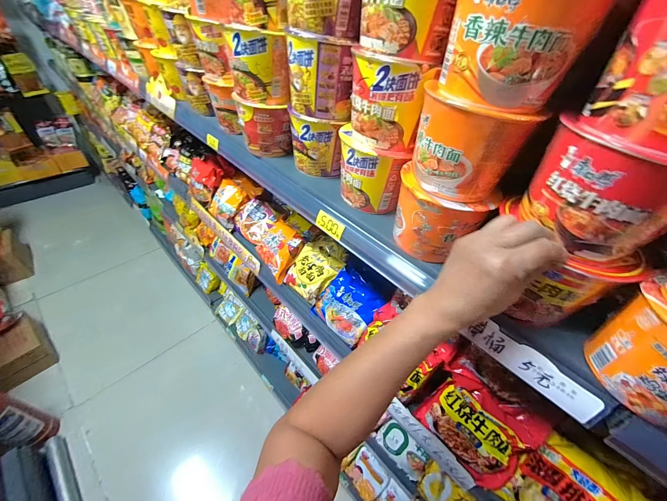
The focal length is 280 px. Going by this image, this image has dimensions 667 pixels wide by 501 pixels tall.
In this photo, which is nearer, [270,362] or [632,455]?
[632,455]

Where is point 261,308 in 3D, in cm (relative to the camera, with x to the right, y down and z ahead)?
(-29.9, 24.3, 117.5)

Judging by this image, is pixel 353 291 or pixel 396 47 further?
pixel 353 291

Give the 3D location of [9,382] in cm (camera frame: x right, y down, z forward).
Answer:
(-155.8, 63.2, 135.1)

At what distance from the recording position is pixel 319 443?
0.950 ft

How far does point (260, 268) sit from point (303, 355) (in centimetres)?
39.2

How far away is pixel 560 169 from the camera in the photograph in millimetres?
255

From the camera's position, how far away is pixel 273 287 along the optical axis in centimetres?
83.0

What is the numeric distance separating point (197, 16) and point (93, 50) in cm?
102.8

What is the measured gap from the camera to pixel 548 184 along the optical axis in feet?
0.88

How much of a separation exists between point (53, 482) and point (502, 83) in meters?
1.93

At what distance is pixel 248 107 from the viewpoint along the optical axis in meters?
0.53

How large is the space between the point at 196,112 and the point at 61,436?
1608mm

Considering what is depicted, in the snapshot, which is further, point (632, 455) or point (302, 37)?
point (302, 37)

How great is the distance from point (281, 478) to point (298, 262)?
570 millimetres

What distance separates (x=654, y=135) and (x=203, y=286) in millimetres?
1791

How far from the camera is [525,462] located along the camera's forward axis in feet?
1.55

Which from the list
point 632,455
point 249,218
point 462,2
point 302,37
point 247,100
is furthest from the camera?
point 249,218

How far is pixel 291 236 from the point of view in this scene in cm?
81.1

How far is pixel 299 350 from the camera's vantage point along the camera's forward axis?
1.04 meters

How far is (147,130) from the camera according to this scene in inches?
50.92

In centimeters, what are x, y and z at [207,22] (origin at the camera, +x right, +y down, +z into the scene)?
(-23.6, -42.7, 52.8)

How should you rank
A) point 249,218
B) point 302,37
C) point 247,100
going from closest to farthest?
point 302,37
point 247,100
point 249,218
